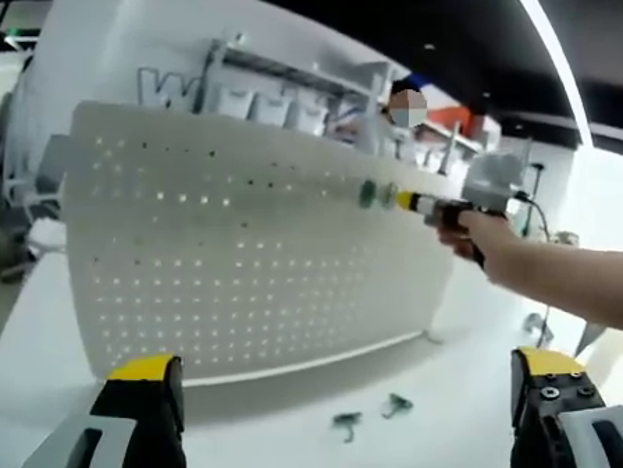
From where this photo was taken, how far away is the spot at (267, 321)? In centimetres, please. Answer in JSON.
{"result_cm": 41.7}
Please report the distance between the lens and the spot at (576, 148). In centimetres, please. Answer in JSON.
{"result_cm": 336.7}
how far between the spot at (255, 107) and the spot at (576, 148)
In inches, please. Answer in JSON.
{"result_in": 201.4}
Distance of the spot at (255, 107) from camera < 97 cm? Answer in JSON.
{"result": false}
